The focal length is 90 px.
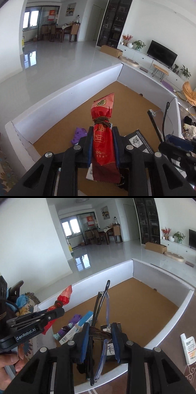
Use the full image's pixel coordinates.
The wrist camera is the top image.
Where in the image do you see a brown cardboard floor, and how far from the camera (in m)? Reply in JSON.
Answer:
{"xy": [126, 97], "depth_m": 0.375}

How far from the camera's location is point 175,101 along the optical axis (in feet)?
0.97

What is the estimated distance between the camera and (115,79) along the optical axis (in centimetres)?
43.4

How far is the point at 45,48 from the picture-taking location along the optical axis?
8.182 ft

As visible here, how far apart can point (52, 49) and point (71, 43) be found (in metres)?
0.94

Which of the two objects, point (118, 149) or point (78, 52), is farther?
point (78, 52)

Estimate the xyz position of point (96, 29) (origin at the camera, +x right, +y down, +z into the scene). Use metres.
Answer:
(-0.092, -3.274, 3.632)

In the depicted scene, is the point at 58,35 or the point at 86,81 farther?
the point at 58,35

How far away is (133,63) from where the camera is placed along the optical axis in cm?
233.3

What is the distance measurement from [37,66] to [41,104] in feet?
6.24

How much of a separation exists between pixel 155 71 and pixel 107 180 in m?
2.86

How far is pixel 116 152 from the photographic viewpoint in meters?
0.07

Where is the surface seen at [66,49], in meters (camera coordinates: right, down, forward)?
(-0.989, -1.518, 2.559)

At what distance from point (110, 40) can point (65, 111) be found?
3.23 metres

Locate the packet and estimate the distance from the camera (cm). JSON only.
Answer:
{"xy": [102, 133], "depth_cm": 9.6}

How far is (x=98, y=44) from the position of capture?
302.5 centimetres

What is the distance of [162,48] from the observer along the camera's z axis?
198.8 centimetres

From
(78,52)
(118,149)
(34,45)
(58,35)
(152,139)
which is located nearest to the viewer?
(118,149)

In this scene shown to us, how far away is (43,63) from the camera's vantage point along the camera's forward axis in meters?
1.68
